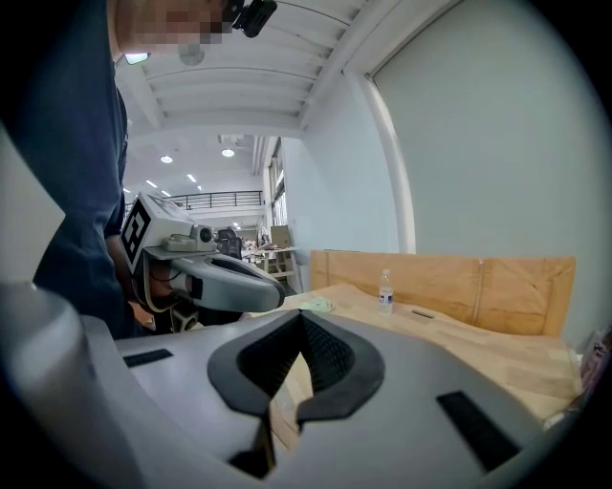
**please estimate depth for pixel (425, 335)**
416 millimeters

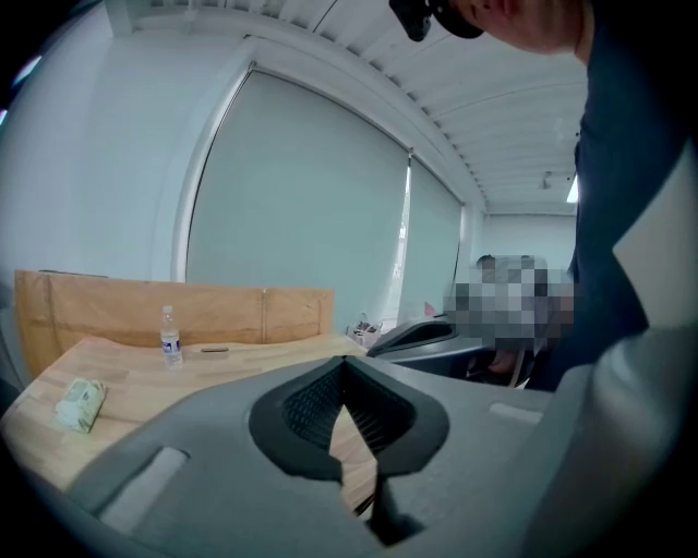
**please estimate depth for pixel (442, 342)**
111 millimeters

